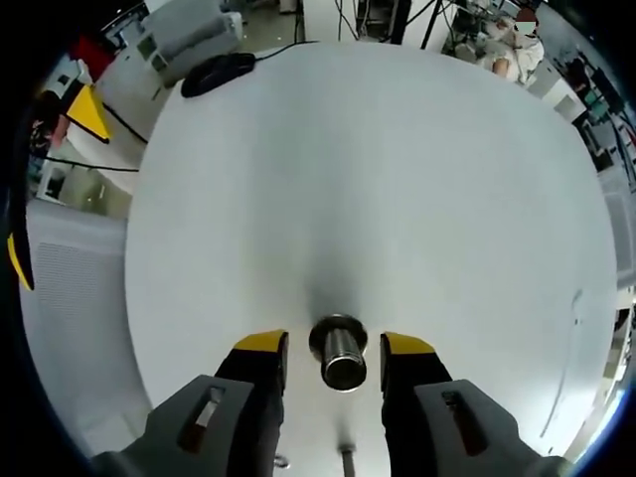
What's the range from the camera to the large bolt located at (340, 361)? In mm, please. Around 76 millimetres.
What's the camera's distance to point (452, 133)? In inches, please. About 6.8 inches.
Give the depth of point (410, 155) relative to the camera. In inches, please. Maybe 6.5 inches.
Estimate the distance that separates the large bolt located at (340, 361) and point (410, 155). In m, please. About 0.169 metres, straight-line.
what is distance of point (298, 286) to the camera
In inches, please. I'd estimate 5.7 inches.
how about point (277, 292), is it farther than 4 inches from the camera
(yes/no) yes
